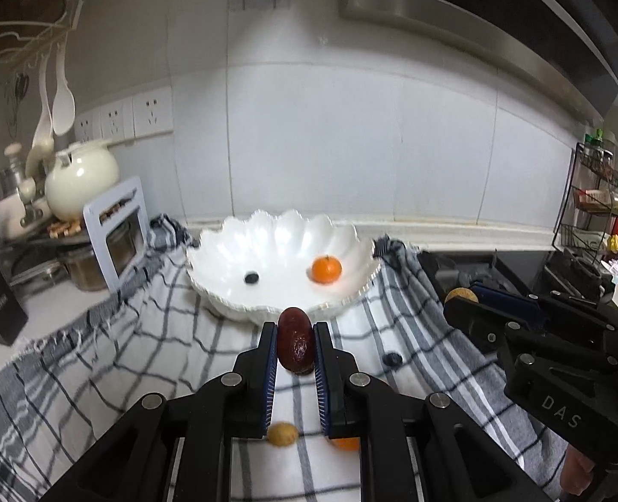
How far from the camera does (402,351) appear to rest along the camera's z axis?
11.69 inches

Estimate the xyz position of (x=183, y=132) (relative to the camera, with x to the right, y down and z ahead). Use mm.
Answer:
(-229, -225, 416)

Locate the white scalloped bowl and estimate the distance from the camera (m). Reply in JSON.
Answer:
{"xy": [212, 267], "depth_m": 0.388}

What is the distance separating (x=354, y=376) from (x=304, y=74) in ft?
1.555

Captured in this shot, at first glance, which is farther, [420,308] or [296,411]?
[420,308]

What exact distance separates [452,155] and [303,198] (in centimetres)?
34.3

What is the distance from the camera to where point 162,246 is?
0.437 metres

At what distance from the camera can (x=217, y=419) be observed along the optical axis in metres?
0.057

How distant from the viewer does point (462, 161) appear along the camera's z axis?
497 millimetres

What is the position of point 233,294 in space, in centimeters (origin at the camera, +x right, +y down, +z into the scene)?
(-11.0, 6.4, 36.9)

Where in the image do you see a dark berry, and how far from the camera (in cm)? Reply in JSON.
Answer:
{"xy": [392, 359], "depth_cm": 27.4}

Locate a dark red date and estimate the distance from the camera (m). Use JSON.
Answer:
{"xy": [295, 342], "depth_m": 0.111}

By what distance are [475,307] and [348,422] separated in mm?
96

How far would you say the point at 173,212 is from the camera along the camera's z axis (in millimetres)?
492

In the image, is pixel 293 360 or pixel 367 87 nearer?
pixel 293 360

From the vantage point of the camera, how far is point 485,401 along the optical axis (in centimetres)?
20.8

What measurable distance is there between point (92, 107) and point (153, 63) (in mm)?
163

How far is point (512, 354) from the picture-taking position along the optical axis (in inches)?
3.11

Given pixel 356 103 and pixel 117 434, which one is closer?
pixel 117 434

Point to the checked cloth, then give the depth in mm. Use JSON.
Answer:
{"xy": [126, 336], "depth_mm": 281}

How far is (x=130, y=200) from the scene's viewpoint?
15.82 inches

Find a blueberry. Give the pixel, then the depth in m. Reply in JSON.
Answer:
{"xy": [251, 277], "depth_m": 0.394}

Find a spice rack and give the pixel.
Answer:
[597,202]
